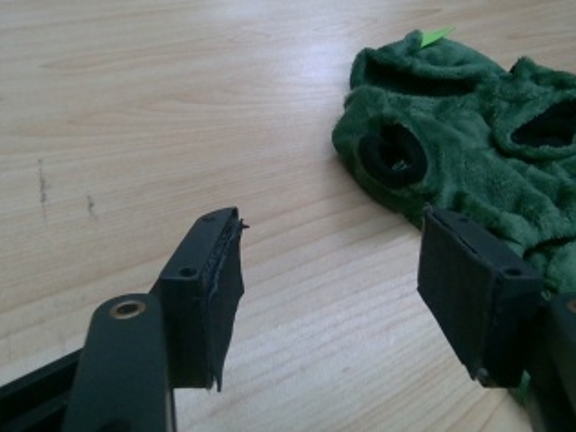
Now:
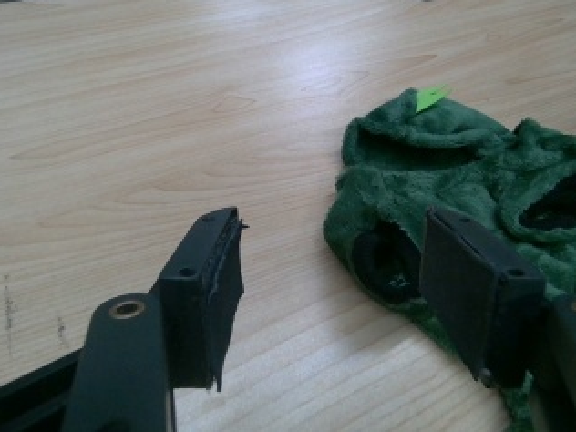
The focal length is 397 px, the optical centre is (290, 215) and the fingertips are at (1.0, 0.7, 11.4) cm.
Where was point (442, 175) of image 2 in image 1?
[442, 101]
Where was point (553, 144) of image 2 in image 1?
[545, 80]
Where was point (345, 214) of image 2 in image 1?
[352, 124]
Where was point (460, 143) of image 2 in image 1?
[460, 74]
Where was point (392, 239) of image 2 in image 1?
[396, 136]
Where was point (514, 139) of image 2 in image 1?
[510, 76]
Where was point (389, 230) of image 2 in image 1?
[393, 130]
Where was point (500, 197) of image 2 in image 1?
[494, 123]
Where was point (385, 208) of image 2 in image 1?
[390, 113]
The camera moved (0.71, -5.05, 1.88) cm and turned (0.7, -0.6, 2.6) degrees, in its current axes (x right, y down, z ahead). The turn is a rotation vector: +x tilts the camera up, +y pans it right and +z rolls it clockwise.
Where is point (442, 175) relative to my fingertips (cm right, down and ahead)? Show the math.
Same point in image 1: (442, 101)
Lens distortion: small
Without the rotation = (442, 101) rotated by (-0.7, 0.6, -2.6) degrees = (441, 99)
Disparity in y = 99 − 175 = -76 px
Pixels from centre = 99 − 215 = -116 px
Depth = (focal length × move down − pixels from centre × move ahead) / disparity = (397 × (-5.05) − (-116) × 1.88) / (-76) = (-2004.85 − (-218.08)) / (-76) = -1786.77 / (-76) = 23.5 cm
Right of the camera = (x − centre x) × depth / focal length = (442 − 290) × 23.5 / 397 = 9.0 cm
Down from the camera = (y − centre y) × depth / focal length = (175 − 215) × 23.5 / 397 = -2.4 cm
Offset = (right, down, depth) − fingertips = (9.0, -2.4, 23.5) − (1.0, 0.7, 11.4) = (8.0, -3.1, 12.1) cm
Is that point where the fingertips would close? no
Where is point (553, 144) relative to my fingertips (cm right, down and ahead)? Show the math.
Same point in image 1: (545, 80)
Lens distortion: small
Without the rotation = (545, 80) rotated by (-0.7, 0.6, -2.6) degrees = (543, 73)
Disparity in y = 73 − 144 = -71 px
Pixels from centre = 73 − 215 = -142 px
Depth = (focal length × move down − pixels from centre × move ahead) / disparity = (397 × (-5.05) − (-142) × 1.88) / (-71) = (-2004.85 − (-266.96)) / (-71) = -1737.89 / (-71) = 24.5 cm
Right of the camera = (x − centre x) × depth / focal length = (553 − 290) × 24.5 / 397 = 16.2 cm
Down from the camera = (y − centre y) × depth / focal length = (144 − 215) × 24.5 / 397 = -4.4 cm
Offset = (right, down, depth) − fingertips = (16.2, -4.4, 24.5) − (1.0, 0.7, 11.4) = (15.2, -5.1, 13.1) cm
Is that point where the fingertips would close? no
